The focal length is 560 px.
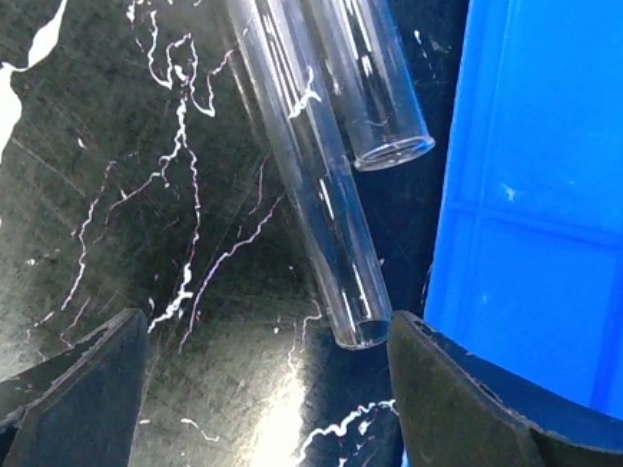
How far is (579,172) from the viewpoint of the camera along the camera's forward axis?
120mm

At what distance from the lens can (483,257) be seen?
149mm

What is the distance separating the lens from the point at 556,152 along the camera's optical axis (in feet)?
0.42

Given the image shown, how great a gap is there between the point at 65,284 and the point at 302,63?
8.7cm

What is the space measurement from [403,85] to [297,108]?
32mm

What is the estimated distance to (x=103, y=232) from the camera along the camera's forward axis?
14.6cm

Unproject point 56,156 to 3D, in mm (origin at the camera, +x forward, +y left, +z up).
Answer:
(139, 65, 20)

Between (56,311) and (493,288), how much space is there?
0.11 meters

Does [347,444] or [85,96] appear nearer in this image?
[85,96]

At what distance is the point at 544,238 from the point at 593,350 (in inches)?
1.06

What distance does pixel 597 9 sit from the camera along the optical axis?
11.9cm

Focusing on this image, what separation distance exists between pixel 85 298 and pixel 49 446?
0.07 meters

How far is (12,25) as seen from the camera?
131 millimetres

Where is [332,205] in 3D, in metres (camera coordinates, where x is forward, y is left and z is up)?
(0.164, -0.006, 0.008)

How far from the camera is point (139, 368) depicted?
0.13 meters

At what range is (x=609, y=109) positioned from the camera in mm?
114

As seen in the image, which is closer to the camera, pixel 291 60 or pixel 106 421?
pixel 106 421

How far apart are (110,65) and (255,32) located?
39 mm

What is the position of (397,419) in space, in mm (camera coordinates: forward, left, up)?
(184, -28, -61)

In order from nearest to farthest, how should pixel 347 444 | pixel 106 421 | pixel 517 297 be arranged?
pixel 106 421 → pixel 517 297 → pixel 347 444

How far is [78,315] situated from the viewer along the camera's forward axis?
5.79 inches

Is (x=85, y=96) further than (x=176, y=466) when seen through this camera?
No

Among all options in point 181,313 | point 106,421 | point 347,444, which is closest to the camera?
point 106,421
